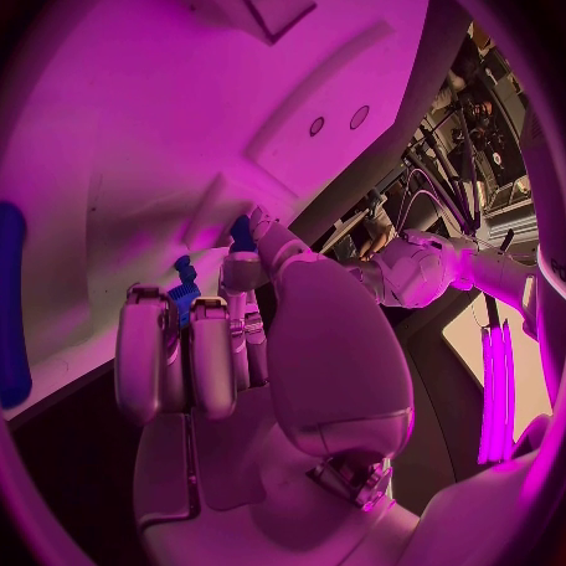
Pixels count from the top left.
[request] Which object has the greater depth, the surface at [312, 170] or the surface at [194, 176]?
[reply] the surface at [312, 170]
[request] what depth is the surface at [209, 217] at
A rough figure will do. Say it as you would aloud.
[reply] ten centimetres
[request] From the camera's point of view, is the surface at [194, 183] more than 10 centimetres away? True or false?
[reply] false
[request] Of the surface at [188, 298] and the surface at [233, 189], which sits deeper in the scene?
[reply] the surface at [188, 298]
[request] What's the range from the camera to the surface at [163, 247]? A rough figure will do. Say it as you would aloud.
[reply] nine centimetres
[request] Could you work out the distance between the surface at [209, 217] and the surface at [194, 176]? A rough figure will do. Say it as you would aloud.
[reply] three centimetres
